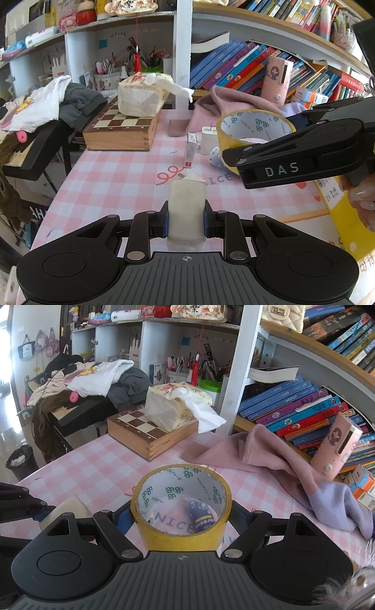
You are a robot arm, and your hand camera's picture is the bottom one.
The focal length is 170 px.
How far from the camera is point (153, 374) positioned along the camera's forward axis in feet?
2.184

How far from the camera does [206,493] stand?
15.9 cm

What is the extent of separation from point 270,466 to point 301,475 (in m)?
0.073

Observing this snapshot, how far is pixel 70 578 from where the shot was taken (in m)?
0.037

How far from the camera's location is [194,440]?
0.438 m

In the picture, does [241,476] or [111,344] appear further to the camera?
[111,344]

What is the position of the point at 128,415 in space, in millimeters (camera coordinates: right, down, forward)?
(-127, -111, 399)

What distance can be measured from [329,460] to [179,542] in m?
0.415

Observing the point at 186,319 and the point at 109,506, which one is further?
the point at 186,319

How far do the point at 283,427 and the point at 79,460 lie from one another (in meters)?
0.520

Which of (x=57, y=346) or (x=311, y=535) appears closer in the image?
(x=311, y=535)

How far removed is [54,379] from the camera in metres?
0.520

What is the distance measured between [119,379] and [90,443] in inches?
9.89

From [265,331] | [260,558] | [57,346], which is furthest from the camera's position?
[57,346]

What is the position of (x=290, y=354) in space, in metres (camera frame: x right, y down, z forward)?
(0.386, -0.375, 0.444)

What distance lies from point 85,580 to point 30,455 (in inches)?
51.05

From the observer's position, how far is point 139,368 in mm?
625

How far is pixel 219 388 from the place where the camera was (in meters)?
0.521

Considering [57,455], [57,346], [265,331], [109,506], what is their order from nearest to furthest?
[109,506] < [265,331] < [57,455] < [57,346]

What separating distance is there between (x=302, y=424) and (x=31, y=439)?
1990mm

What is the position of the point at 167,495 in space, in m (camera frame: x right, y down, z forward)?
(-0.012, 0.032, 0.164)

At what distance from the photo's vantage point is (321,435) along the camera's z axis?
0.359 metres

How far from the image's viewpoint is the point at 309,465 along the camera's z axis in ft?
0.991
